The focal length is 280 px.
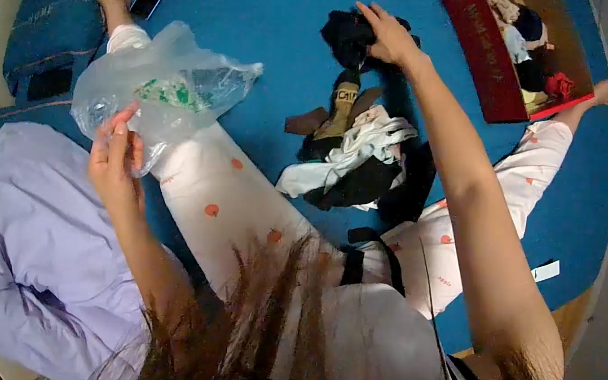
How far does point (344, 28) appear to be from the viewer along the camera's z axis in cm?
45.4

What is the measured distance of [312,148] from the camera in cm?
50.0

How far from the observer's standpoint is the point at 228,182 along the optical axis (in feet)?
1.436

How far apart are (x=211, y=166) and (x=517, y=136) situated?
650 mm

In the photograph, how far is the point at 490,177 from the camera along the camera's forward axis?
0.275 meters

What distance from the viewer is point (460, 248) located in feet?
0.878

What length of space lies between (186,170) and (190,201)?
4.9cm

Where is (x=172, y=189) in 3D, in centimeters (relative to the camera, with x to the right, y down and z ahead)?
(-21.2, 0.2, 41.0)

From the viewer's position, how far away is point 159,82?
0.426 m

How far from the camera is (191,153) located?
40.3cm

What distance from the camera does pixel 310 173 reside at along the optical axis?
50.7 cm

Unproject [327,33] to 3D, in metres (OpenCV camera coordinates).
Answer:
(0.044, -0.297, 0.466)

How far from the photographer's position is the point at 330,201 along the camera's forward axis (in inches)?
19.67

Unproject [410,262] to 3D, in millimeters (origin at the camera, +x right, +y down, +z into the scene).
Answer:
(193, 136, 469)
